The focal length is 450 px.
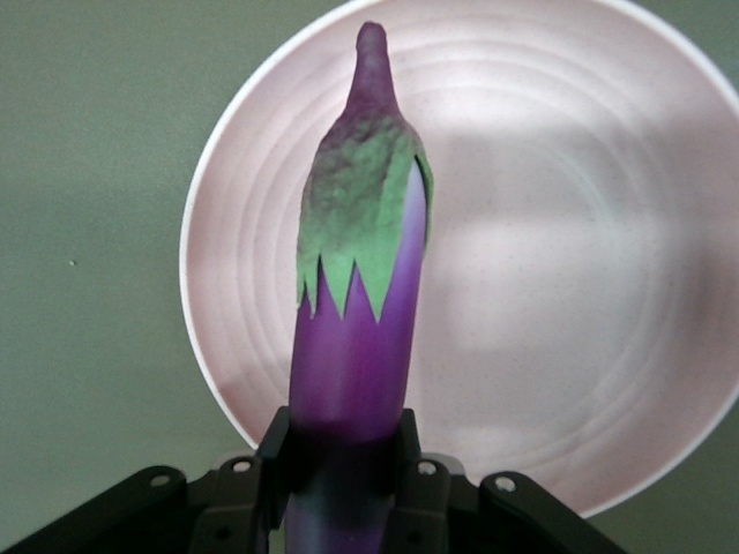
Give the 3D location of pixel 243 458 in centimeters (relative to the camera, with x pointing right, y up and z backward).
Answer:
(-3.6, -4.8, -12.2)

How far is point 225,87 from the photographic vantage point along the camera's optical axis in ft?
0.552

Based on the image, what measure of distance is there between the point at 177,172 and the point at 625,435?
0.204m

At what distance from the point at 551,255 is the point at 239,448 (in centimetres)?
15.9

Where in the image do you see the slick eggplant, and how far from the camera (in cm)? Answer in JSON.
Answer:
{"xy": [355, 312], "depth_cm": 11.4}

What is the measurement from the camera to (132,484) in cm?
10.8

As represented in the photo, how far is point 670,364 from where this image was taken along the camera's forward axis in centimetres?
16.8

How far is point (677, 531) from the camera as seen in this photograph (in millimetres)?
197

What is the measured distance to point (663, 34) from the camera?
0.423 ft

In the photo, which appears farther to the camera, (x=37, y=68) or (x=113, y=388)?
(x=113, y=388)

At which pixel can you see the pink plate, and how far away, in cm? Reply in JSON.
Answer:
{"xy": [554, 266], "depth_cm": 16.8}

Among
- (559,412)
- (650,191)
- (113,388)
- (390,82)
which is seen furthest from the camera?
(113,388)

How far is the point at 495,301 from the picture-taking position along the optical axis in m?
0.173

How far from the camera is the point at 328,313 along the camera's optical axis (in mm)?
115

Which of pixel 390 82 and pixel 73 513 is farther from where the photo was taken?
pixel 390 82

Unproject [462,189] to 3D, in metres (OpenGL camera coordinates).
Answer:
(0.033, 0.034, -0.164)

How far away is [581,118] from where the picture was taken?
0.155m

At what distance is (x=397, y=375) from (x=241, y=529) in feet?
0.178

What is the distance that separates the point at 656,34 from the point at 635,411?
0.431 ft
